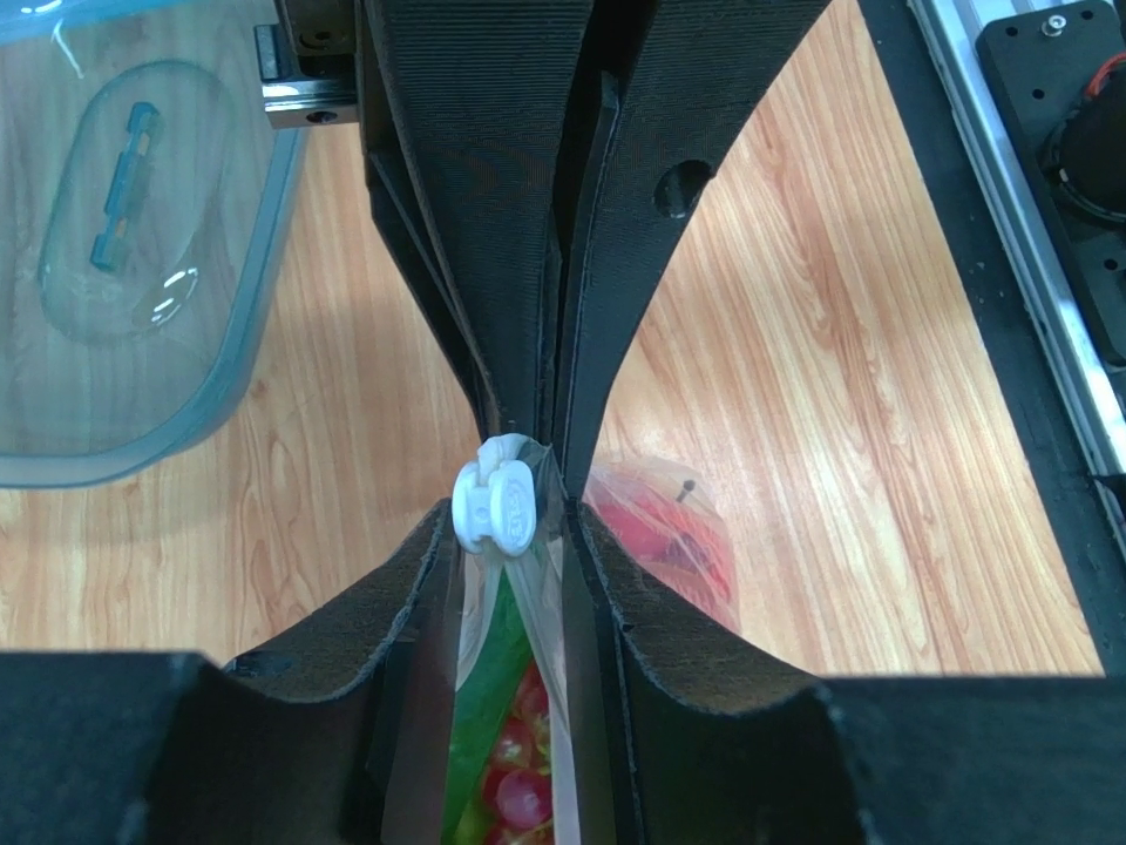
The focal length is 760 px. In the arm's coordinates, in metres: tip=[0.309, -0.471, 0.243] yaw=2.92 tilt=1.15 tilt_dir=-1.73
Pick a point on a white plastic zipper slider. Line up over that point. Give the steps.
White plastic zipper slider: pixel (494, 506)
Spot straight below the gripper: (516, 526)
Error right in the picture: about 0.000 m
Error up in the picture: about -0.001 m
Picture right, in the arm's axes = (cos(yaw), sin(yaw)) = (cos(2.92), sin(2.92)) = (-0.976, 0.220)
Picture up, in the arm's axes = (-sin(yaw), cos(yaw)) = (-0.220, -0.976)
Move = error right * picture right + error up * picture up = 0.000 * (-0.976, 0.220) + (-0.001) * (-0.220, -0.976) = (0.000, 0.001) m
Target = tip + move = (0.309, -0.471) + (0.000, 0.001) = (0.309, -0.470) m
Distance to move = sqrt(0.000^2 + 0.001^2) = 0.001 m
Lined up before moving (within 0.02 m)? 0.001 < 0.02, so yes
